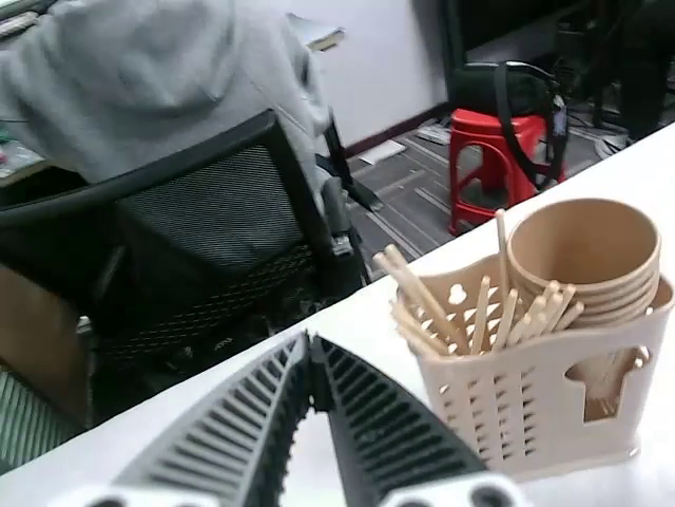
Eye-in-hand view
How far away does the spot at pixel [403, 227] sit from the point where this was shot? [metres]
approx. 1.781 metres
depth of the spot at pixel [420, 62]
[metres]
approx. 2.199 metres
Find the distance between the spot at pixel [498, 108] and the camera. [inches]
approx. 54.5 inches
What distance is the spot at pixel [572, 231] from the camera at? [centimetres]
approx. 28.6 centimetres
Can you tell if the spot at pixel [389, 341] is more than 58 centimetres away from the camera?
no
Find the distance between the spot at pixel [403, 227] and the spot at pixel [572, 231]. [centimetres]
approx. 150.3 centimetres
